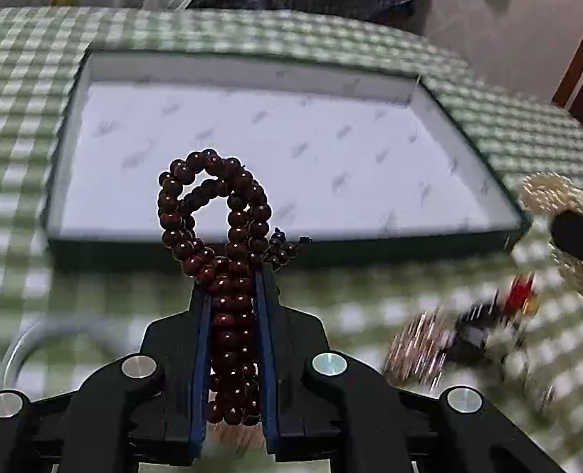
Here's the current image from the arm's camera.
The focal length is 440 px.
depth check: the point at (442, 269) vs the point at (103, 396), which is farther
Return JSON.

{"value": "point at (442, 269)"}

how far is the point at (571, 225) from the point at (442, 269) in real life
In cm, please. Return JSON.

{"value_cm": 13.1}

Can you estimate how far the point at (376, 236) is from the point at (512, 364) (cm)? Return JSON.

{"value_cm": 13.1}

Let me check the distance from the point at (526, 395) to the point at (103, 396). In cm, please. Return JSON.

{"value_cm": 26.2}

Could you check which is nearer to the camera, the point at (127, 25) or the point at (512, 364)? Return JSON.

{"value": "point at (512, 364)"}

